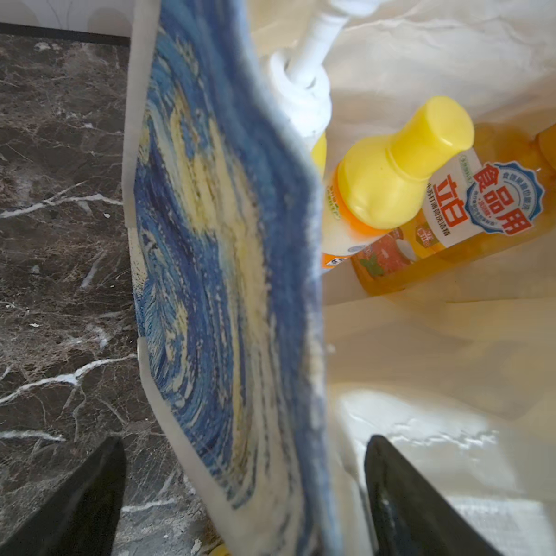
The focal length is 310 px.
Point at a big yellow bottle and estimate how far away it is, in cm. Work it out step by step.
Pixel: (493, 201)
Edge pixels: (508, 125), (548, 230)
Apparent size = √((548 − 508)² + (230 − 125)²) = 112 px
Physical size ≈ 8.1 cm
Depth = focal length × physical size / apparent size = 310 × 8.1 / 112 = 22.4 cm
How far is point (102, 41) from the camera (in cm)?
39.2
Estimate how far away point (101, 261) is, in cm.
31.6
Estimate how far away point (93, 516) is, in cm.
7.6
